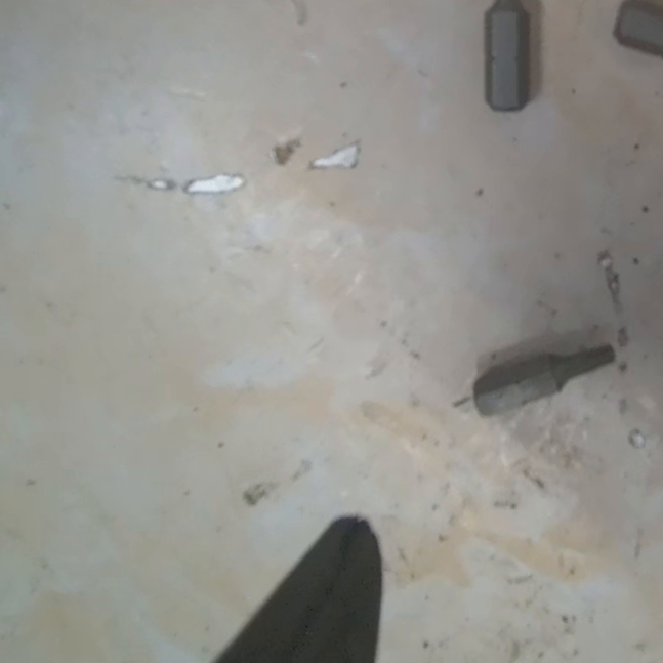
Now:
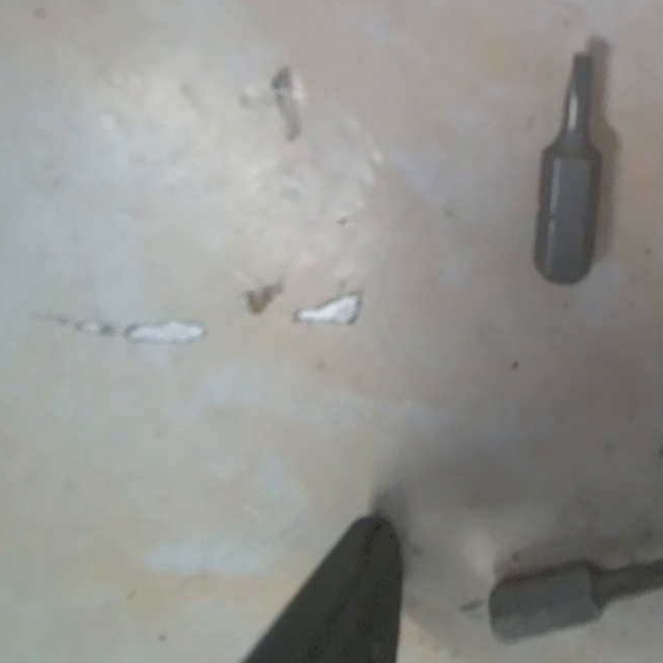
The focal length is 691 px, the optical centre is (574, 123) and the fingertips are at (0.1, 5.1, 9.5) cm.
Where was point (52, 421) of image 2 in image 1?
[132, 264]
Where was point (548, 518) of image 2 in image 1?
[515, 320]
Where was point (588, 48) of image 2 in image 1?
out of view
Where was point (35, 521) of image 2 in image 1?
[120, 349]
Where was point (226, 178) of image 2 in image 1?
[255, 58]
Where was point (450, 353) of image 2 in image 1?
[429, 186]
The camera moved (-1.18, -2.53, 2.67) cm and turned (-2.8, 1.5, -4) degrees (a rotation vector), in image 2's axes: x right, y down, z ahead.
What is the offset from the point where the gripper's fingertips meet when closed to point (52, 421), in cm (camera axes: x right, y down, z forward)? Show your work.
Same point in image 1: (132, 264)
Lens distortion: small
With the camera's turn undone = (132, 264) rotated by (2.8, -1.5, 4) degrees = (102, 199)
Parallax in y = 199 - 421 = -222 px
Pixels from centre = 199 - 123 = 76 px
Depth = (focal length * move down - pixels from centre * move ahead) / parallax = (691 * (-2.53) - 76 * 2.67) / (-222) = (-1748.23 - 202.92) / (-222) = -1951.15 / (-222) = 8.8 cm
Right of the camera: about -6.6 cm
Down from the camera: about 3.5 cm
Offset = (right, down, depth) - fingertips = (-6.6, 3.5, 8.8) - (0.1, 5.1, 9.5) = (-6.7, -1.6, -0.7) cm
If I closed now, would that point be between the fingertips? no
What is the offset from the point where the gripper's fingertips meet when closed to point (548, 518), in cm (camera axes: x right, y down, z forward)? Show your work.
Same point in image 1: (515, 320)
Lens distortion: small
With the camera's turn undone = (515, 320) rotated by (2.8, -1.5, 4) degrees = (485, 279)
Parallax in y = 279 - 518 = -239 px
Pixels from centre = 279 - 123 = 156 px
Depth = (focal length * move down - pixels from centre * move ahead) / parallax = (691 * (-2.53) - 156 * 2.67) / (-239) = (-1748.23 - 416.52) / (-239) = -2164.75 / (-239) = 9.1 cm
Right of the camera: about -0.3 cm
Down from the camera: about 4.8 cm
Offset = (right, down, depth) - fingertips = (-0.3, 4.8, 9.1) - (0.1, 5.1, 9.5) = (-0.4, -0.3, -0.4) cm
If I closed now, would that point be between the fingertips? yes
